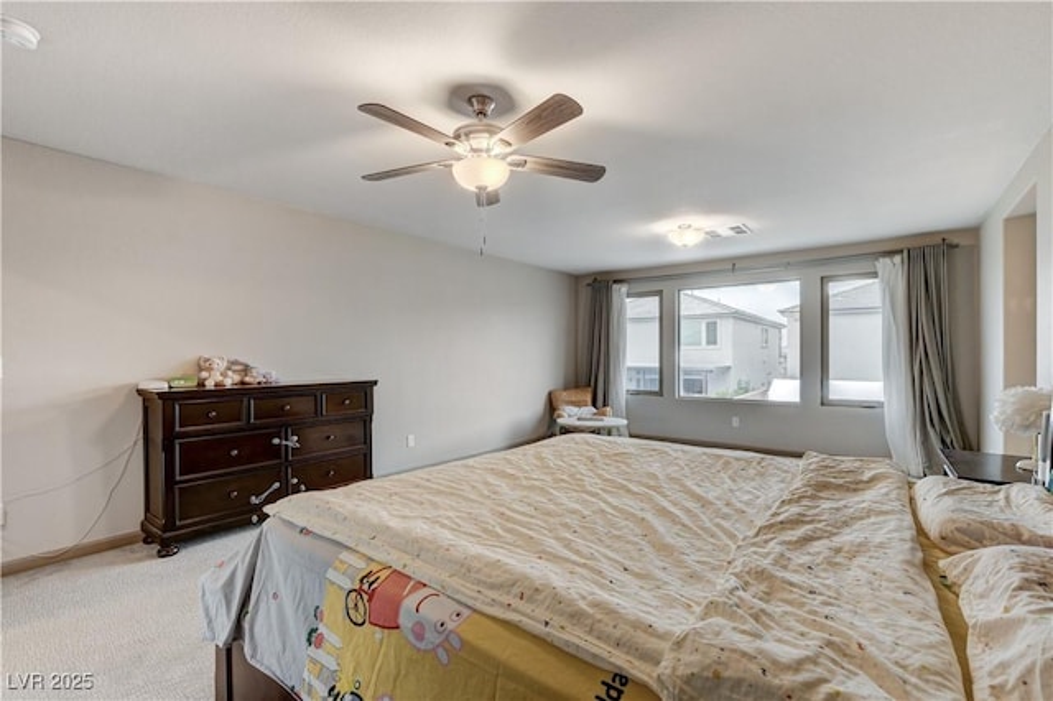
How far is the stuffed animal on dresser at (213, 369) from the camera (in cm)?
321.7
